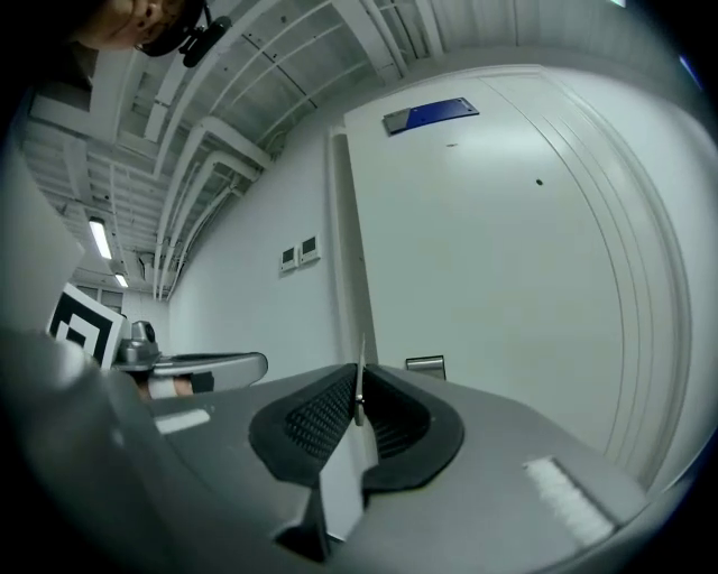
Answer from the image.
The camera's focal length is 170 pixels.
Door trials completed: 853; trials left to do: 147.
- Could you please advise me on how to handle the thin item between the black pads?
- Please hold it firmly but gently so that it neither slips nor bends.
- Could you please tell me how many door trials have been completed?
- 853 trials
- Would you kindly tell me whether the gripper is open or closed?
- Closed on a thin item.
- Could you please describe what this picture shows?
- It is a wide-angle view from a gripper facing a white door, with white walls, exposed ceiling pipes, and part of a person's face at the top left.
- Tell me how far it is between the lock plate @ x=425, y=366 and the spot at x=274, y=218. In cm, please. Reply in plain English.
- Straight-line distance, the lock plate @ x=425, y=366 to the spot at x=274, y=218: 81.2 centimeters.
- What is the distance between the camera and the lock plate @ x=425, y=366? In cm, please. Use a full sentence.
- Seen from the camera, the lock plate @ x=425, y=366 lies at a depth of 28.8 centimeters.
